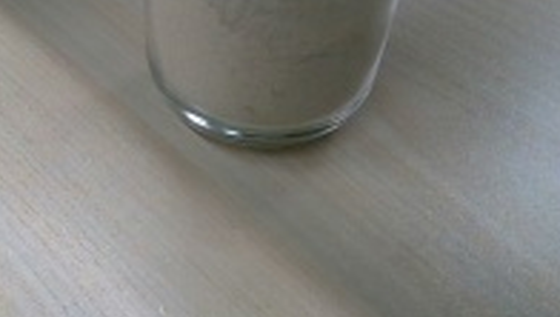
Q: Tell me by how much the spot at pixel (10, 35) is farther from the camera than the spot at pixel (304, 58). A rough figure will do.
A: approx. 34 millimeters
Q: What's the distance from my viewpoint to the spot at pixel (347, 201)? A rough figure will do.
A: approx. 161 millimeters
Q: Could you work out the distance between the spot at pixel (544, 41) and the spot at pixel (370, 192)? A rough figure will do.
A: approx. 98 millimeters
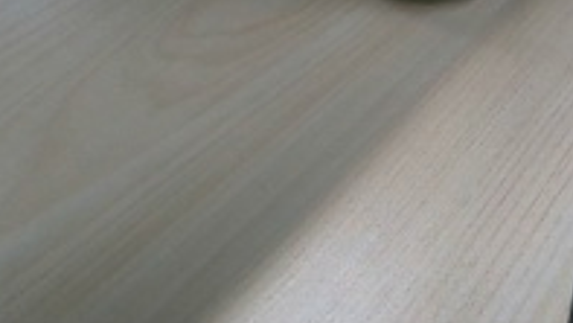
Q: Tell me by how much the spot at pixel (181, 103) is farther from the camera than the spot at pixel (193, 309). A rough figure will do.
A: approx. 56 millimeters
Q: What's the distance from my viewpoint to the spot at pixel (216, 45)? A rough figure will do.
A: approx. 245 millimeters
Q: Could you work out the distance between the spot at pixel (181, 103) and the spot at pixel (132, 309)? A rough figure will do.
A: approx. 83 millimeters
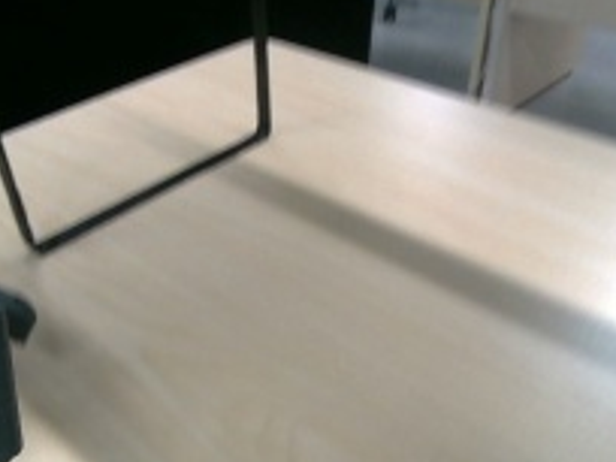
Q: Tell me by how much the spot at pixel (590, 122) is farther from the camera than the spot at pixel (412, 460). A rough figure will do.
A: approx. 1630 millimeters
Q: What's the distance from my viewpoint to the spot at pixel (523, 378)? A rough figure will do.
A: approx. 260 millimeters
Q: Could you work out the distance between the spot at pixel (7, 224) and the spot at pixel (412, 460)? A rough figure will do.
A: approx. 249 millimeters
